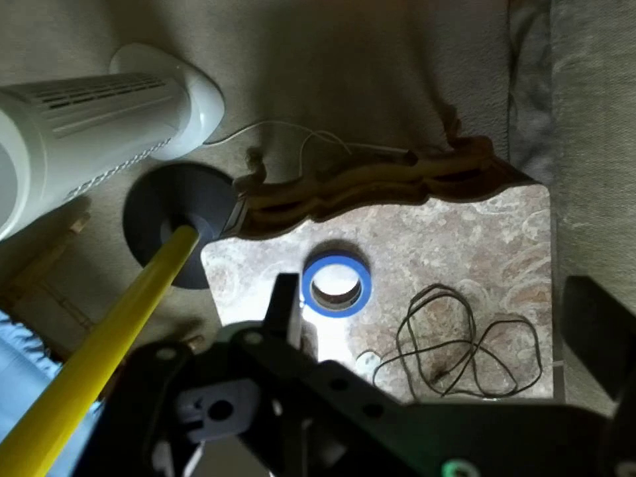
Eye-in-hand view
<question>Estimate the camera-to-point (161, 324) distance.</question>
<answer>around 143.5 cm</answer>
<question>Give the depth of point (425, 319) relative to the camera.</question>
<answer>around 78.9 cm</answer>
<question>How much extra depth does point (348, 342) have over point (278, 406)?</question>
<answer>around 70.5 cm</answer>
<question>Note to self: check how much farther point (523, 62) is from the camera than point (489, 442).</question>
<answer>around 103.6 cm</answer>
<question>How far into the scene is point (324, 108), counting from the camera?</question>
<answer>around 121.4 cm</answer>
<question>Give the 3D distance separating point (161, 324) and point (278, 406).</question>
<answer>around 142.4 cm</answer>
